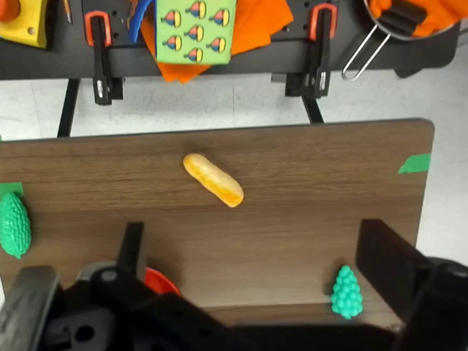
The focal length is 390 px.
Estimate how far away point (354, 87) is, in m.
1.161
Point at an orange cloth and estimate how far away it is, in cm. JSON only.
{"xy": [443, 22], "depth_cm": 45.2}
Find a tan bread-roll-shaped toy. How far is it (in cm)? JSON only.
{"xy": [210, 175], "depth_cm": 51.7}
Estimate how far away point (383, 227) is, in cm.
14.9
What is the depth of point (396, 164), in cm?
53.8
